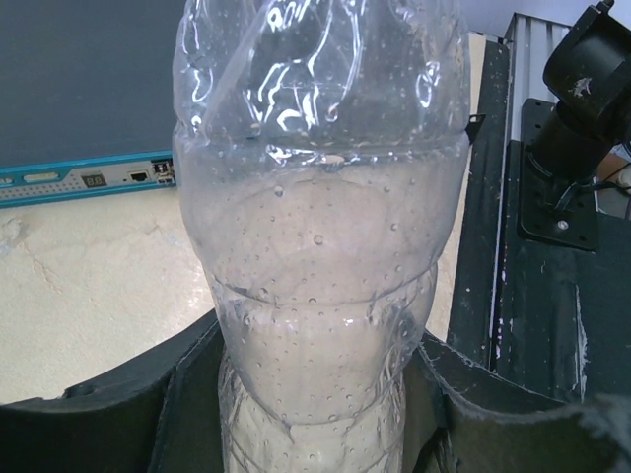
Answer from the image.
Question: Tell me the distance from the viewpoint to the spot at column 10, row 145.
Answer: roughly 0.351 m

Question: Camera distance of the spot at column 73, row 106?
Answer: roughly 0.382 m

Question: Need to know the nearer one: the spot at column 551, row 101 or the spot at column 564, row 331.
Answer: the spot at column 564, row 331

